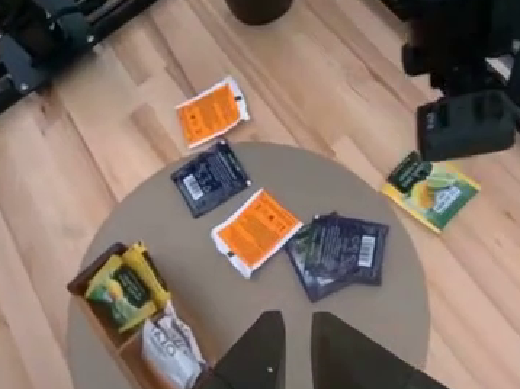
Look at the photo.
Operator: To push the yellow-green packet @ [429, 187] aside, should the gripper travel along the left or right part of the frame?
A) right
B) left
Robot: A
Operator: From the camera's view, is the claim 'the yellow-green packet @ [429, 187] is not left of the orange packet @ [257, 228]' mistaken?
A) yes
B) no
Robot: B
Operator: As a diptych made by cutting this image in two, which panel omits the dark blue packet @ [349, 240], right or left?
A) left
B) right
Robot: A
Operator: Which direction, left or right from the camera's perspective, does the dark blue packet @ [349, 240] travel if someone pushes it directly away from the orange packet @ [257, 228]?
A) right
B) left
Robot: A
